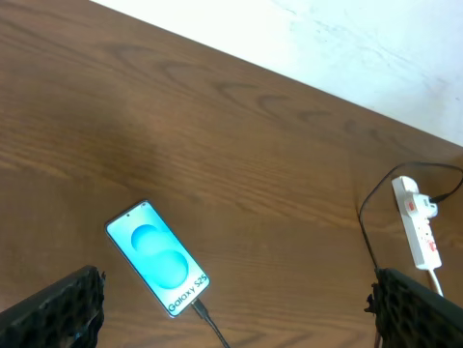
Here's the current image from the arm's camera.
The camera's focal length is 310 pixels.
(1) left or right of the jaws: the phone
Solution: Left.
